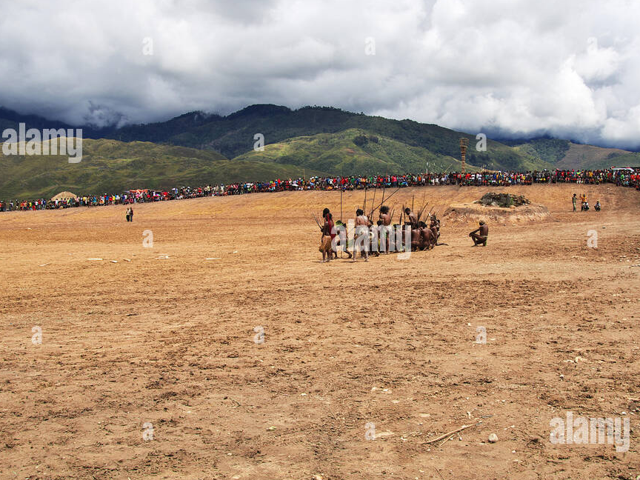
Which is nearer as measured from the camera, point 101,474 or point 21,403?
point 101,474

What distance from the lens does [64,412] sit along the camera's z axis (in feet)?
22.0

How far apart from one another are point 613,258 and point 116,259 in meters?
19.8

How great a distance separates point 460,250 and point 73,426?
780 inches

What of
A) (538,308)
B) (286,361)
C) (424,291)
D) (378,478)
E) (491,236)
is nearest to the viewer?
(378,478)

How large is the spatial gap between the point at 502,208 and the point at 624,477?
124 ft

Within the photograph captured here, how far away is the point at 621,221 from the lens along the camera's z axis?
37003 millimetres

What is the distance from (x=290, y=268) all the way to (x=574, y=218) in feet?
106

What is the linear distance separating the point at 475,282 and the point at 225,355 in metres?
8.25

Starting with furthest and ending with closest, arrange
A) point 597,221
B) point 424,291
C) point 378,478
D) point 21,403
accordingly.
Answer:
point 597,221, point 424,291, point 21,403, point 378,478

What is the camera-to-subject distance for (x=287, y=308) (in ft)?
40.7

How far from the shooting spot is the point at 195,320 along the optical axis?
11.7 metres

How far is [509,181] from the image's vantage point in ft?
221

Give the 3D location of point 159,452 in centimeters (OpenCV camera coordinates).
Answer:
(-159, 213, 548)

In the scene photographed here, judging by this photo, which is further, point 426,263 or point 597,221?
point 597,221

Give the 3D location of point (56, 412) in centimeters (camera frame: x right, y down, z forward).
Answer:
(-312, 208, 670)

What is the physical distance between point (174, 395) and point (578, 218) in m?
42.9

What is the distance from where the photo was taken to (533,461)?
4768 mm

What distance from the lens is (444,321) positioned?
10.4m

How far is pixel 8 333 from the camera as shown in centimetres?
1089

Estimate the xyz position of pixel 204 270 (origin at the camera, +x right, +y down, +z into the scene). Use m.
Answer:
(-4.12, 1.14, 20.05)

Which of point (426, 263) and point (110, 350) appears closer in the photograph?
point (110, 350)

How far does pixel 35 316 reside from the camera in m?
12.5
